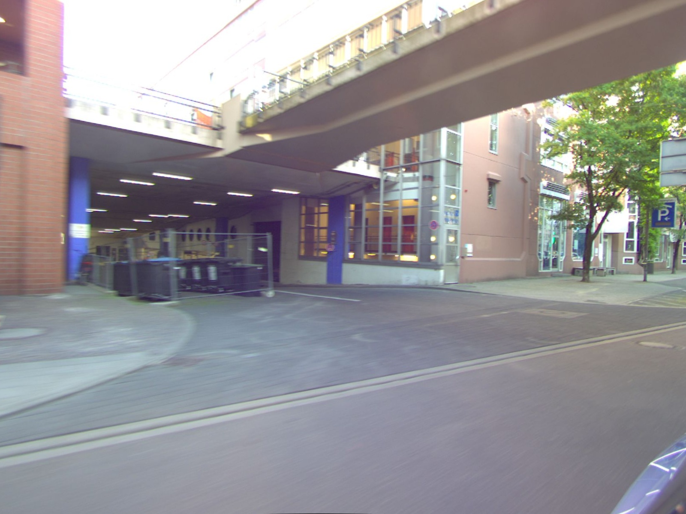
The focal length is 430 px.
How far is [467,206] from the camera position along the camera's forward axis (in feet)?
62.7

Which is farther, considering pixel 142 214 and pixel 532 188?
pixel 142 214

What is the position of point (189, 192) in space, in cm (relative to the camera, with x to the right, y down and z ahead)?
(-870, -354, 2366)

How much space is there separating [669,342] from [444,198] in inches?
439

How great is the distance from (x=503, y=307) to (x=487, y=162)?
1033cm

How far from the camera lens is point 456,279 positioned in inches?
736

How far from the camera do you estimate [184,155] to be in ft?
48.3

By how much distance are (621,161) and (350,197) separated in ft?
40.9

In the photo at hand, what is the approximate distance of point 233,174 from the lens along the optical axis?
17378 mm

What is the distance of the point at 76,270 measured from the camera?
13.9 metres

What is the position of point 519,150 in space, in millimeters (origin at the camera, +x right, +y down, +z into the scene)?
(9027, -5306, 22353)

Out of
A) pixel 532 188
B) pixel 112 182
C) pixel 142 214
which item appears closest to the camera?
pixel 112 182

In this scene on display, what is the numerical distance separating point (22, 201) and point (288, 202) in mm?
16711

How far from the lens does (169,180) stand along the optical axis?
20209 millimetres

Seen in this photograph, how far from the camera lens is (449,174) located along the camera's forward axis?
70.7 feet

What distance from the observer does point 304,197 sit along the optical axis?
83.3 ft

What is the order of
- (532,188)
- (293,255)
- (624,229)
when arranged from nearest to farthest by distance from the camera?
(532,188) < (293,255) < (624,229)

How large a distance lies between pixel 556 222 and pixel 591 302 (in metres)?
14.3

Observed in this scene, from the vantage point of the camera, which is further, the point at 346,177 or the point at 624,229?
the point at 624,229

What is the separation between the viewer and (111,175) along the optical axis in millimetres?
19083

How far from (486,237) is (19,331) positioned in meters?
18.4

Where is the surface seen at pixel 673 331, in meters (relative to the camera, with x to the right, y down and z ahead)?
(6.45, 1.40, 8.68)
